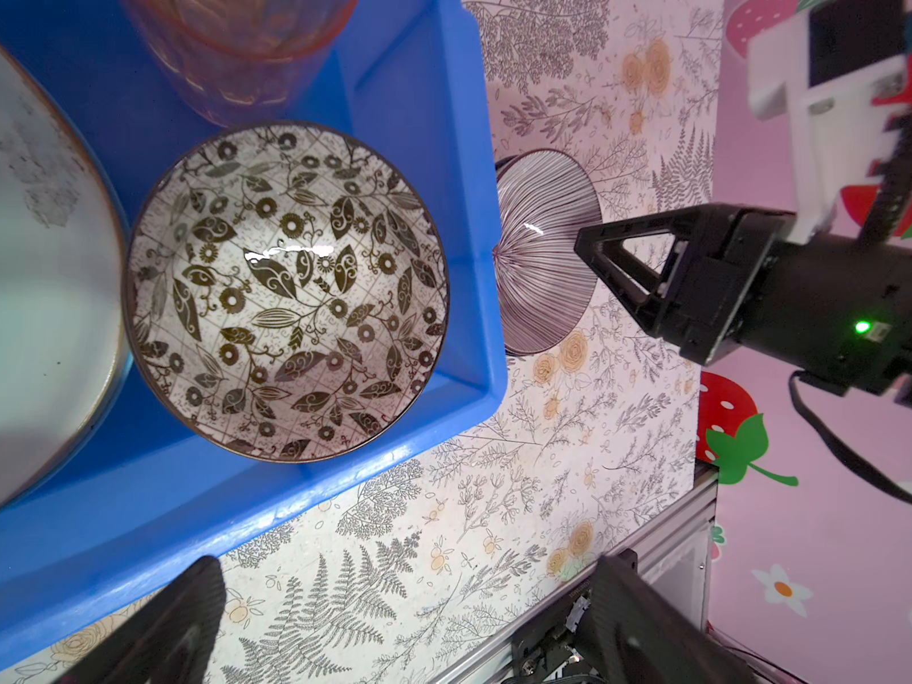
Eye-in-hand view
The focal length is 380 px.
jaw tip to the plastic bin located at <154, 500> distance:
12.9 cm
jaw tip to the small bowl located at <287, 293> distance:
13.7 cm
